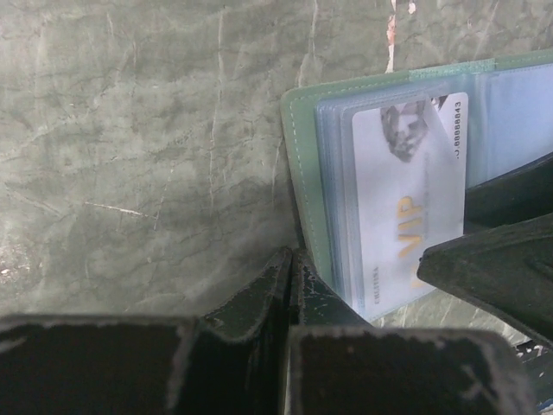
What's the depth of the spot at pixel (317,39) in this frame? Give it in cm. Just the number. -> 13.2
What's the depth of the spot at pixel (346,288) in this frame? Give it in cm. Just the number. -> 14.7
What's the depth of the spot at pixel (528,263) in this frame? Give it in cm. Just the number. -> 10.8
